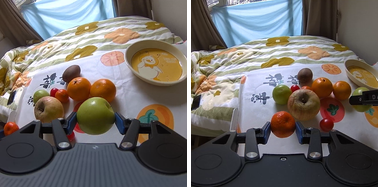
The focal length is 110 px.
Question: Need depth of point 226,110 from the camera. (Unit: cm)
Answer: 50.4 cm.

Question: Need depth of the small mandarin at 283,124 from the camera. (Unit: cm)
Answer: 13.2 cm.

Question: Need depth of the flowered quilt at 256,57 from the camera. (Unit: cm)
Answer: 90.9 cm.

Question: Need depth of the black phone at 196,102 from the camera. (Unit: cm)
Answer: 55.0 cm.

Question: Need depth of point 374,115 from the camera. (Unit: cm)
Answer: 23.5 cm.

